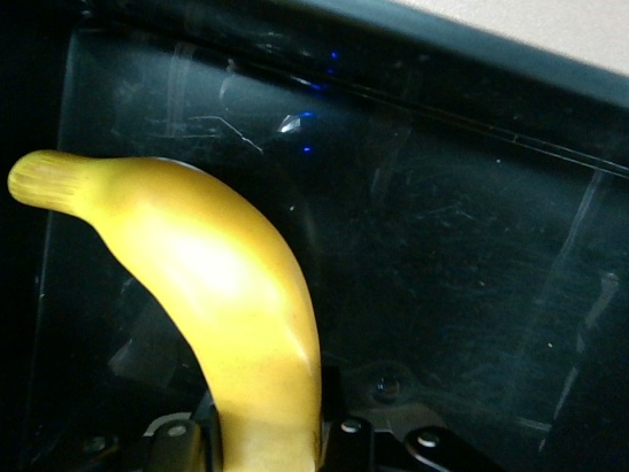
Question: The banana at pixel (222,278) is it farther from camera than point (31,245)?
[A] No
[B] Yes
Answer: A

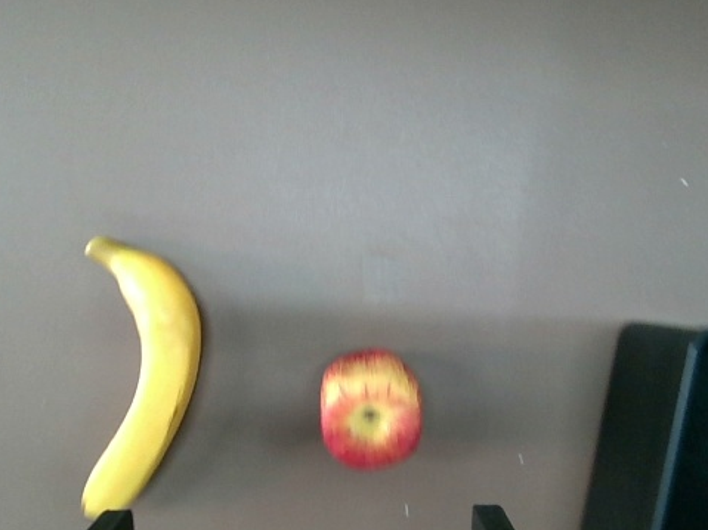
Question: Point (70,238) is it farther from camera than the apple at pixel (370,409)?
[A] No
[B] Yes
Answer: B

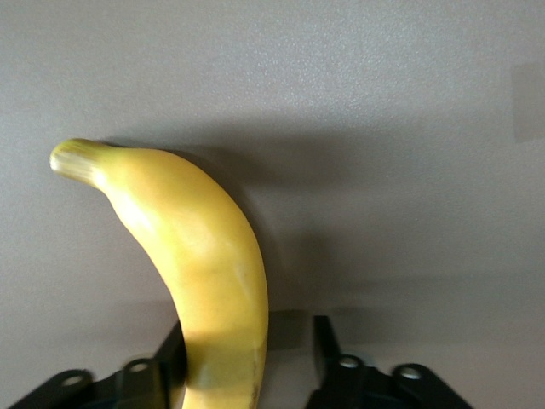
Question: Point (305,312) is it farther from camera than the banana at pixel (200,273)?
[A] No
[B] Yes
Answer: B

